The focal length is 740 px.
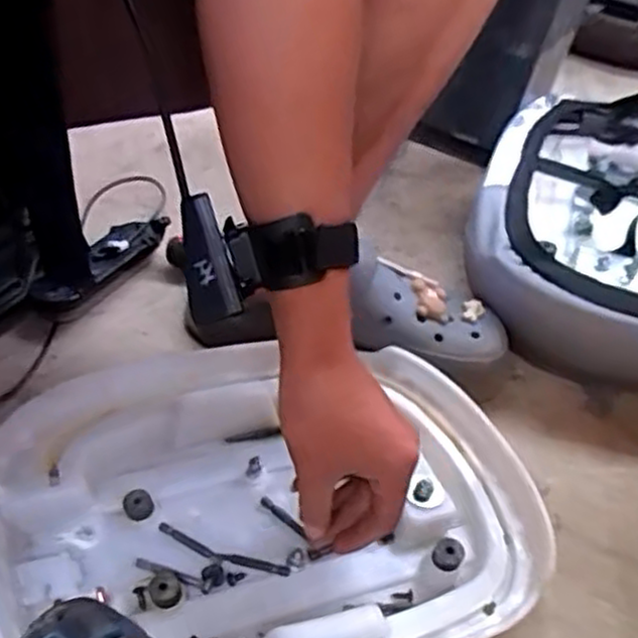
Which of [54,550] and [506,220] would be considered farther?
[506,220]

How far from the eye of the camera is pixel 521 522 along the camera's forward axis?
1.649ft

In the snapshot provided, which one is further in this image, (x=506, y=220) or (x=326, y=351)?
(x=506, y=220)

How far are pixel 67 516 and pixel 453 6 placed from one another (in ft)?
1.268

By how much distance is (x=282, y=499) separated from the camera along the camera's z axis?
19.90 inches

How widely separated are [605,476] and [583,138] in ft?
1.259

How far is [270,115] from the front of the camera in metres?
0.381

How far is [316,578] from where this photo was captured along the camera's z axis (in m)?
0.459

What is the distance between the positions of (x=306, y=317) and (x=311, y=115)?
0.100 m

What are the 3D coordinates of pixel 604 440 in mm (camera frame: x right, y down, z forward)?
(231, 105, 614)

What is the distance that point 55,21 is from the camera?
43.1cm

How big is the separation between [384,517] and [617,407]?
0.312m

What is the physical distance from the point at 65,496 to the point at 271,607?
6.03 inches

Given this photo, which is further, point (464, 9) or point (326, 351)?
point (464, 9)

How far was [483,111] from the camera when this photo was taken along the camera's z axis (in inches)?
35.90

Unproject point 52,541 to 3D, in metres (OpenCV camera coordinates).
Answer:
(-0.173, 0.145, 0.450)

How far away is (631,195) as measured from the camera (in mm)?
714

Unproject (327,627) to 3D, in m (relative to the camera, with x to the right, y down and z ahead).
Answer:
(0.004, 0.182, 0.410)

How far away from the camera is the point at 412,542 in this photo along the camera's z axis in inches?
19.44

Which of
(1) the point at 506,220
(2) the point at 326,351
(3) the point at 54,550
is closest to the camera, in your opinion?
(2) the point at 326,351

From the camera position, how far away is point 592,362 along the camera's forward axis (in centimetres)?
64.4

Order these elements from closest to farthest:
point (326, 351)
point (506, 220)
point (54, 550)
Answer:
1. point (326, 351)
2. point (54, 550)
3. point (506, 220)

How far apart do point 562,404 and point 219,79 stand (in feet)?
1.316
